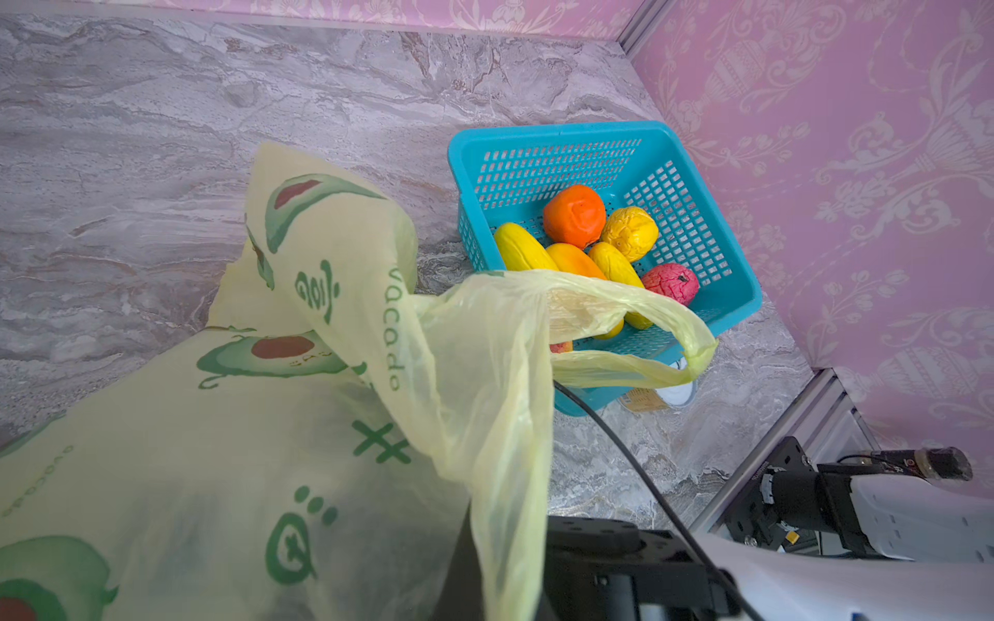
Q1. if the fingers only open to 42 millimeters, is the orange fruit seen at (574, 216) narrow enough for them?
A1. Nope.

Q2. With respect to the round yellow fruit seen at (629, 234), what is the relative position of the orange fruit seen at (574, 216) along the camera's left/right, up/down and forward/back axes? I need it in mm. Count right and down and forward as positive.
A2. [-78, -12, -36]

